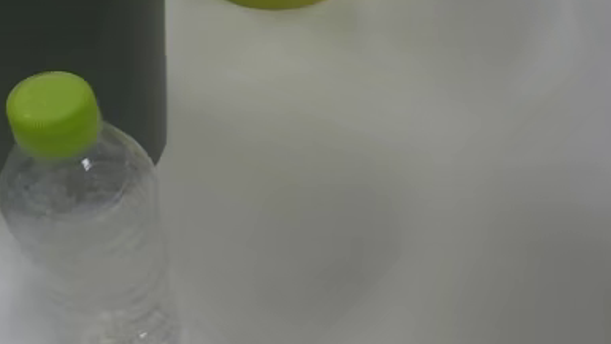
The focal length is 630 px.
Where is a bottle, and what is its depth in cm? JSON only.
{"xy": [84, 206], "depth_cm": 24.3}
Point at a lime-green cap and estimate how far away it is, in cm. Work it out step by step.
Pixel: (51, 116)
Opposite edges: (11, 129), (95, 101)
Size in the image = √((95 - 11)² + (129 - 101)²) = 89 px
Physical size ≈ 3.1 cm
Distance from the camera = focal length · physical size / size in the image = 630 · 3.1 / 89 = 21.9 cm
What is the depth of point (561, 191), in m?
0.47
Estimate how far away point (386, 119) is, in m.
0.51
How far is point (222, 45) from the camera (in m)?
0.56
